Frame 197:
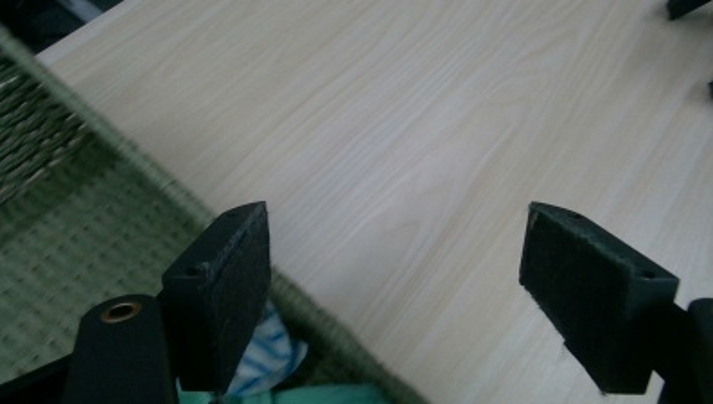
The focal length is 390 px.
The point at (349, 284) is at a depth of 25 centimeters.
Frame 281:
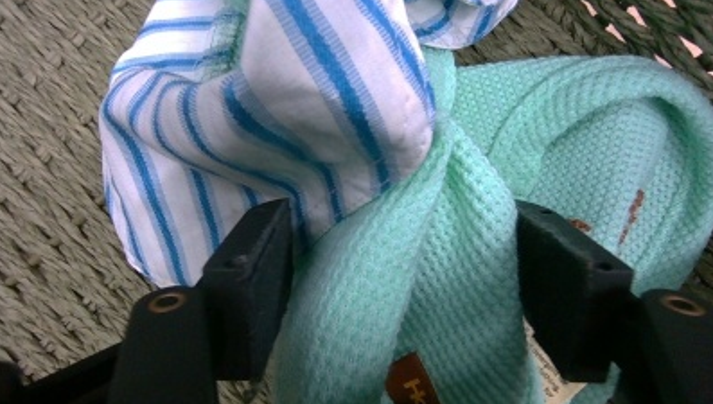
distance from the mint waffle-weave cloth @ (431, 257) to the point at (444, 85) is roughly 5 centimeters
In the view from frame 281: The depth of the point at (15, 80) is 14 centimeters.
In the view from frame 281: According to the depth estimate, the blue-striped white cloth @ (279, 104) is 8 centimeters from the camera.
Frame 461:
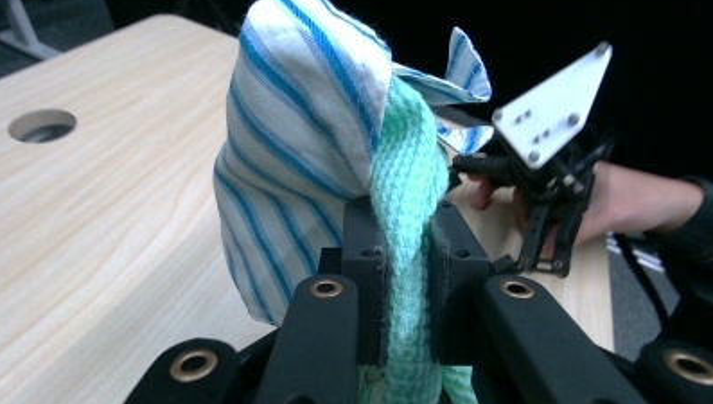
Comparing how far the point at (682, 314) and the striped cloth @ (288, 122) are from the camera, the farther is the point at (682, 314).
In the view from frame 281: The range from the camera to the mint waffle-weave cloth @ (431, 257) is 9 centimeters.
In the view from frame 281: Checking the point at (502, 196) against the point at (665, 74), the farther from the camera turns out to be the point at (665, 74).
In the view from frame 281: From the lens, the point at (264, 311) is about 7 centimeters away.
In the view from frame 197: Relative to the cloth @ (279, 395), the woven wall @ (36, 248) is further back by 6 centimeters.
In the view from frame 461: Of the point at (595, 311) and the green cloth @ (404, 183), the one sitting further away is the point at (595, 311).
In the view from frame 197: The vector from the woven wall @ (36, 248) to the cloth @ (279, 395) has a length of 20 centimeters.
